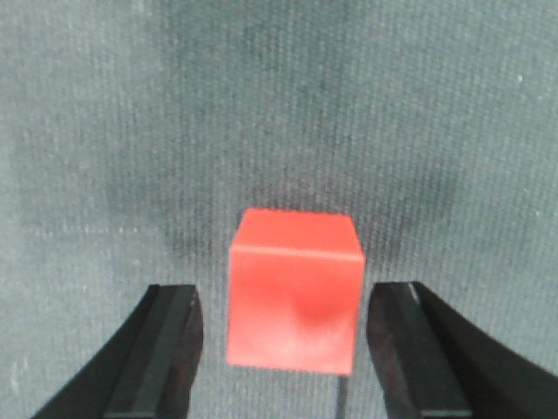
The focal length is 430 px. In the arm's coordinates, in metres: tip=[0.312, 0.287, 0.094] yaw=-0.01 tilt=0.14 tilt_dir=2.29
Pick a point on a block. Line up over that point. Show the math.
Block: pixel (296, 301)
Where the gripper would land: (279, 300)
Error right in the picture ≈ 0.005 m
Error up in the picture ≈ 0.007 m
Picture right, in the arm's axes = (cos(yaw), sin(yaw)) = (cos(-0.01), sin(-0.01)) = (1.000, -0.010)
Picture up, in the arm's axes = (-sin(yaw), cos(yaw)) = (0.010, 1.000)
Move = error right × picture right + error up × picture up = 0.005 × (1.000, -0.010) + 0.007 × (0.010, 1.000) = (0.005, 0.007) m
Target = tip + move = (0.312, 0.287) + (0.005, 0.007) = (0.317, 0.294) m
Distance to move = √(0.005² + 0.007²) = 0.009 m
Lined up before the move (within 0.02 m)? 0.009 < 0.02, so yes
